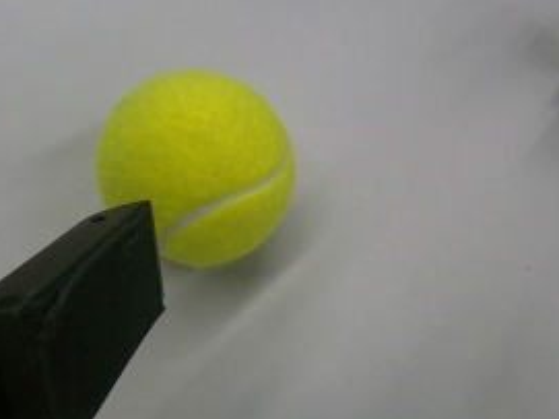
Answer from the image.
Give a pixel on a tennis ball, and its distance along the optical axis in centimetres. <196, 168>, 13.1 cm
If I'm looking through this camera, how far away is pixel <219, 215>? around 13.6 cm
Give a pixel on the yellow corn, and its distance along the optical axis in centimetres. no yellow corn in this image
